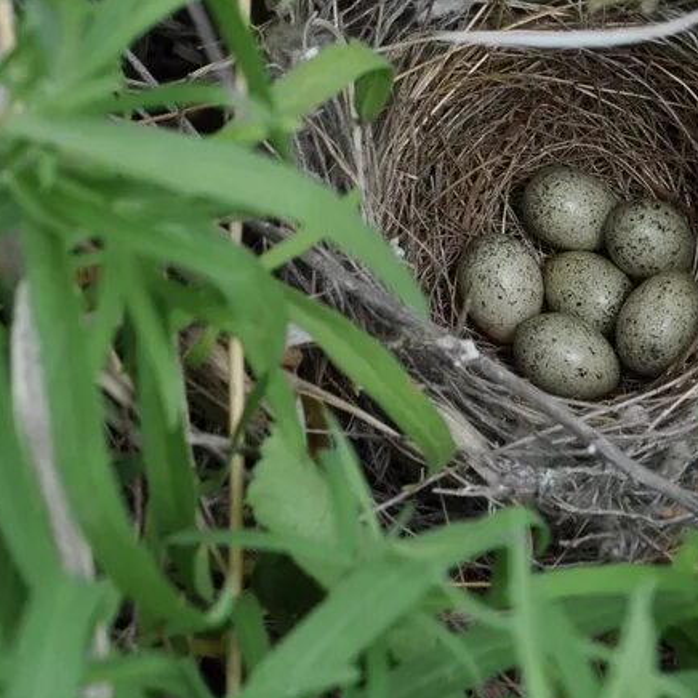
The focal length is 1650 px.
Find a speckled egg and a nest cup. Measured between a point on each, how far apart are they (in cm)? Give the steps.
Speckled egg: pixel (565, 356), depth ≈ 31.3 cm
Nest cup: pixel (605, 138), depth ≈ 33.9 cm
Difference across the image ≈ 4.4 cm
Depth difference = 33.9 - 31.3 = 2.6 cm
Total distance = √(difference across the image² + depth difference²) = √(4.4² + 2.6²) = 5.1 cm
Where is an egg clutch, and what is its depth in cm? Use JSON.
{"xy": [586, 287], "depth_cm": 33.5}
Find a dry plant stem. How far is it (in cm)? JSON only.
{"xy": [237, 391], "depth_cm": 23.3}
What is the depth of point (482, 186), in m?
0.33
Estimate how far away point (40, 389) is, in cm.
19.4
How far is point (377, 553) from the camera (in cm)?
20.7
